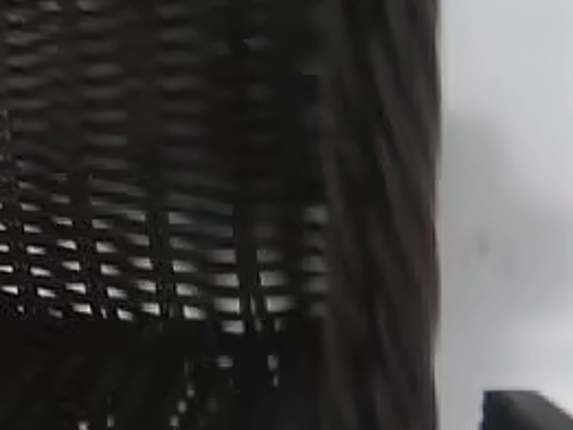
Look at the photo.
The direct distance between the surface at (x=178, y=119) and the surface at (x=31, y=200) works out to 5.0 centimeters.
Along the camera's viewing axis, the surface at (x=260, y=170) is 28.8 centimeters out.
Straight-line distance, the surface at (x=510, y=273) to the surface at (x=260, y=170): 7.1 centimeters.
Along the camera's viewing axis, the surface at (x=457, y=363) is 30.3 centimeters out.
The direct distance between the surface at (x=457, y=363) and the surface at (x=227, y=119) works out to 8.8 centimeters.
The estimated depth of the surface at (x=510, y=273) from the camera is 30.0 centimeters.
